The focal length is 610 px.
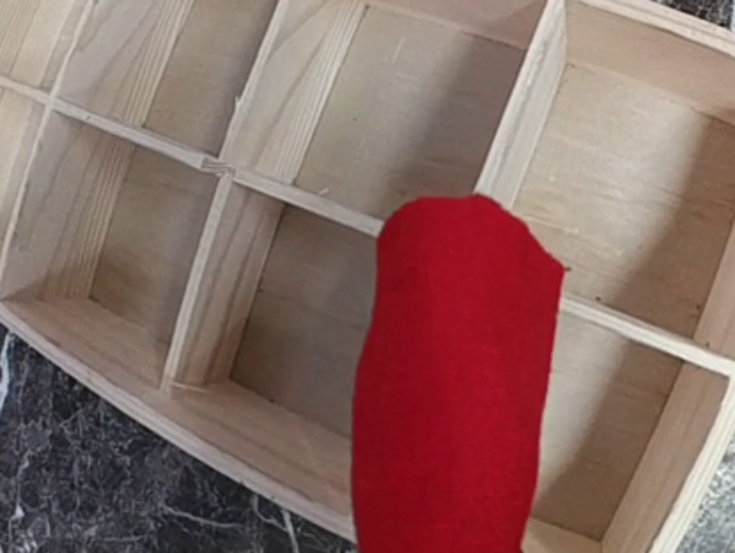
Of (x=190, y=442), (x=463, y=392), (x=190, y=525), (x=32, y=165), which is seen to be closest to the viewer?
(x=463, y=392)

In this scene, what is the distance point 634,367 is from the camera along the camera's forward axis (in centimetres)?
17.8

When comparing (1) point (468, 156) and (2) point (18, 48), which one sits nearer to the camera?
(1) point (468, 156)

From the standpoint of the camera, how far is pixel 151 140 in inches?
6.79

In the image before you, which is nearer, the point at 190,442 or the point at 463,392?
the point at 463,392

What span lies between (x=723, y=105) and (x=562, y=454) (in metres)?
0.122

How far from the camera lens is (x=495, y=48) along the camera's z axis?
0.191 meters

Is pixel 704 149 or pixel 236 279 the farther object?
pixel 236 279

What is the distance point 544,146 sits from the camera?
18.6 cm

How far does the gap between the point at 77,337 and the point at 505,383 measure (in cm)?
17.0

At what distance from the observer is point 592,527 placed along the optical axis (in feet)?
0.600

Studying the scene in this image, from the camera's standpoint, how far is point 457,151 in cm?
19.5

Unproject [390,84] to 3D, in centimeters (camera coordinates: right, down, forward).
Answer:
(0.7, -6.6, 20.2)

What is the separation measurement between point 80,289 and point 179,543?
0.371ft

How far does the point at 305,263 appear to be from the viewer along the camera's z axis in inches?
8.33

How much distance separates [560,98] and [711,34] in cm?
6.4

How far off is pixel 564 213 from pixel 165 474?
18.6 cm

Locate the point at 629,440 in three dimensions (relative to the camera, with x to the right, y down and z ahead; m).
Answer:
(0.083, 0.054, 0.179)

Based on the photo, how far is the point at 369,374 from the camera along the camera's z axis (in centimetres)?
8.6

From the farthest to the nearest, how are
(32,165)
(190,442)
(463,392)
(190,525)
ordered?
1. (190,525)
2. (32,165)
3. (190,442)
4. (463,392)

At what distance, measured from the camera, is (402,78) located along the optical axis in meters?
0.201

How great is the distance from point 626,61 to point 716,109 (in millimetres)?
34

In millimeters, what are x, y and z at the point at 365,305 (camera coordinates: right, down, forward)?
(-1, 10, 205)
